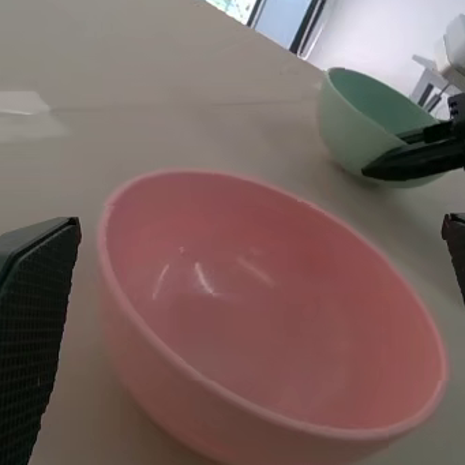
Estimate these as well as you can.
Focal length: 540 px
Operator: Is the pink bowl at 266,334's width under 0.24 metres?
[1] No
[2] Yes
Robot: [2] Yes
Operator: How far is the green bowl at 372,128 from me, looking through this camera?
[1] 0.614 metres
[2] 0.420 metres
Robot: [2] 0.420 metres
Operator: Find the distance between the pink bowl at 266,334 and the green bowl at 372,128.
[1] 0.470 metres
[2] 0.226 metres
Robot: [2] 0.226 metres
